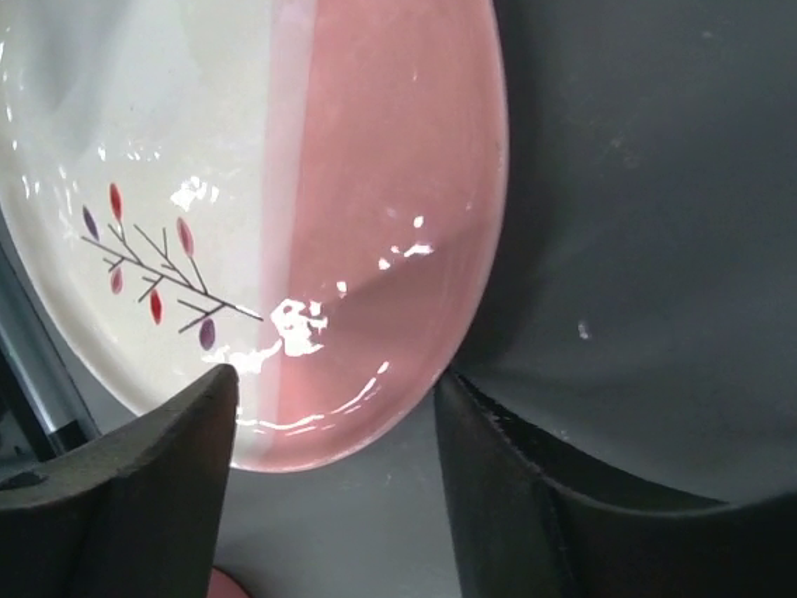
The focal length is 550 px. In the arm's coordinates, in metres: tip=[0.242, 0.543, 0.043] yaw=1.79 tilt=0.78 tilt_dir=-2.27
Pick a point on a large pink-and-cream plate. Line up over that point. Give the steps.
Large pink-and-cream plate: at (250, 152)
Where the gripper would land: (358, 359)
Gap right in the picture ≈ -0.034 m
Gap up in the picture ≈ 0.058 m
Picture right, in the arm's axes = (cos(yaw), sin(yaw)) = (cos(1.79), sin(1.79)) = (-0.217, 0.976)
Picture up, in the arm's axes = (-sin(yaw), cos(yaw)) = (-0.976, -0.217)
Move = gap right * picture right + gap up * picture up = -0.034 * (-0.217, 0.976) + 0.058 * (-0.976, -0.217) = (-0.049, -0.046) m
Goal = tip + move = (0.242, 0.543) + (-0.049, -0.046) = (0.193, 0.497) m
Length of the move = sqrt((-0.049)^2 + (-0.046)^2) = 0.067 m
Lined up already (within 0.02 m)? 0.067 >= 0.02, so no
